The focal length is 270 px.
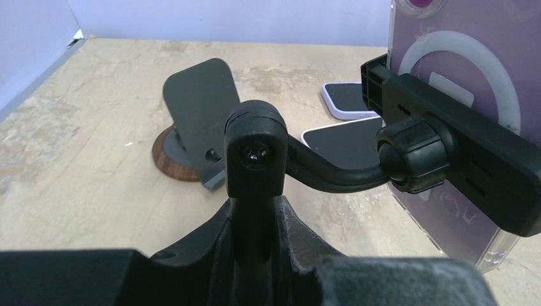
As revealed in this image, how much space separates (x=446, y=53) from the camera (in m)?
0.102

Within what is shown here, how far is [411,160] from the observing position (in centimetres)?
9.3

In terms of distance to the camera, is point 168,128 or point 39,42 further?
point 39,42

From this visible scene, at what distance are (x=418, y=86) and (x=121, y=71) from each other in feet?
1.362

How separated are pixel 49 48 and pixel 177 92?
1.234ft

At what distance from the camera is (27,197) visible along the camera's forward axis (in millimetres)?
230

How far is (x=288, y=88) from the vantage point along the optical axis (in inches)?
15.53

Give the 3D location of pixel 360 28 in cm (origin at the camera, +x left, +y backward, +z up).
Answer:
(-17.9, -56.6, 26.4)

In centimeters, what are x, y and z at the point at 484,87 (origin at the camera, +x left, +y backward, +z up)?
(-7.2, -9.3, 2.3)

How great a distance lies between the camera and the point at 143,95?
35.6cm

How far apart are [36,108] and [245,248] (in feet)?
1.168

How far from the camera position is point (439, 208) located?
0.131 meters

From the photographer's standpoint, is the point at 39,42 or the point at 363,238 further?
the point at 39,42

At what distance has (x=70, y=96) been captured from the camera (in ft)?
1.124

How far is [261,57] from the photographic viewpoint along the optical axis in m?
0.466

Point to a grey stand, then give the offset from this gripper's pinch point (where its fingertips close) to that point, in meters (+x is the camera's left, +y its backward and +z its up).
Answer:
[198, 108], offset (0.055, -0.080, 0.064)

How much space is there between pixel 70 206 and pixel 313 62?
0.393 m

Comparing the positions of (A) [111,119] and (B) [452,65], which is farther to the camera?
(A) [111,119]

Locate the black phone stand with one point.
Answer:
(441, 153)
